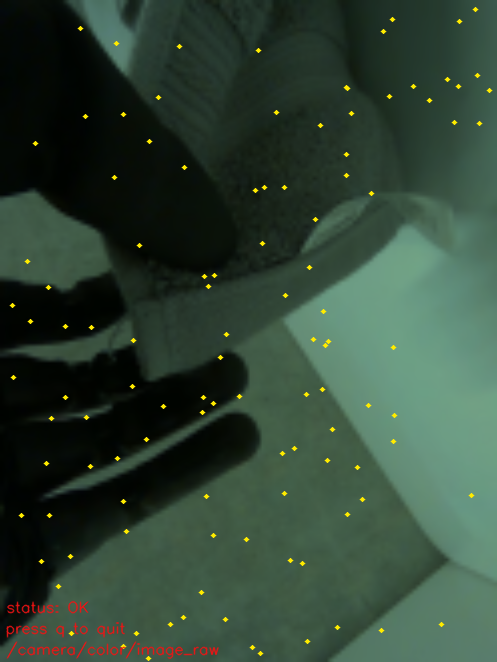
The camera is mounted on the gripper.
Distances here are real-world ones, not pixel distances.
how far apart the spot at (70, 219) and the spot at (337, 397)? 57.5 cm
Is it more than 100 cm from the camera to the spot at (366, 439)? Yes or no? no
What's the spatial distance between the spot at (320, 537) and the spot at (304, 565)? 4.6 cm
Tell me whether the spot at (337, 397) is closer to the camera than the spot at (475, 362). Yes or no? no
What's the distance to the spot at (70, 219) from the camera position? 74.6 cm
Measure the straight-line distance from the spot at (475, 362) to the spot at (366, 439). 36.6 cm
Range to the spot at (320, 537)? 62.5 cm
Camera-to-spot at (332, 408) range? 68.4 cm
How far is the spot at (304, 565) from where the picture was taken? 61.2 cm
